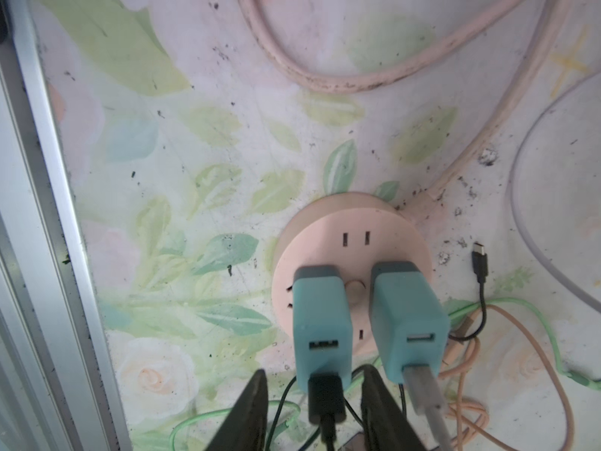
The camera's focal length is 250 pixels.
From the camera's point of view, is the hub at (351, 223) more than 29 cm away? No.
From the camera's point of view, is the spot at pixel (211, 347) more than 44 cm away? No.
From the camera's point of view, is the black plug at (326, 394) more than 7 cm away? Yes.
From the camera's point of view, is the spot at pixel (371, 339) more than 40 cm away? No.
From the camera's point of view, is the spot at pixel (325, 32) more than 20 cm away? No.
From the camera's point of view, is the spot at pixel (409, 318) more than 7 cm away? Yes.
